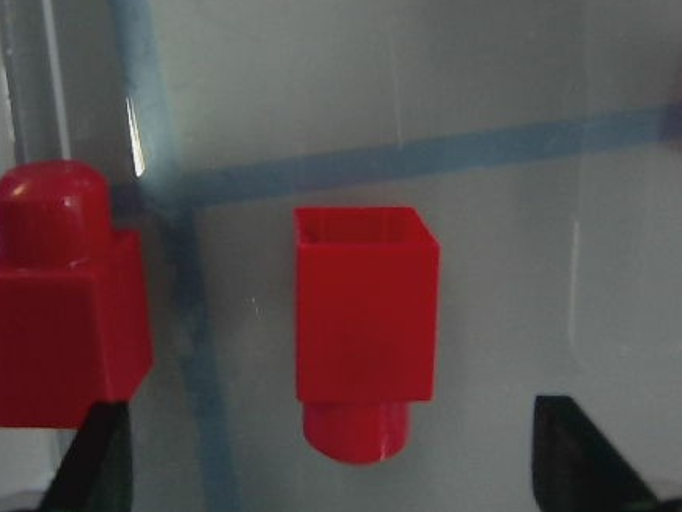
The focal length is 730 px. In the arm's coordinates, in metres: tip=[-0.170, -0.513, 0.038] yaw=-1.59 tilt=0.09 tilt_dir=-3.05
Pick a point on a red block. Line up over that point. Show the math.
Red block: at (55, 305)
Where the gripper would land: (326, 411)
Offset right in the image ≈ -0.059 m
Offset up in the image ≈ 0.025 m
Image right, in the arm's axes = (cos(yaw), sin(yaw)) = (cos(-1.59), sin(-1.59)) = (-0.019, -1.000)
Image up, in the arm's axes = (-sin(yaw), cos(yaw)) = (1.000, -0.019)
Move = offset right * image right + offset up * image up = -0.059 * (-0.019, -1.000) + 0.025 * (1.000, -0.019) = (0.026, 0.059) m
Target = tip + move = (-0.170, -0.513) + (0.026, 0.059) = (-0.144, -0.454) m
Length of the move = sqrt(0.026^2 + 0.059^2) = 0.064 m
Lined up before the move (within 0.02 m)? 0.064 >= 0.02, so no
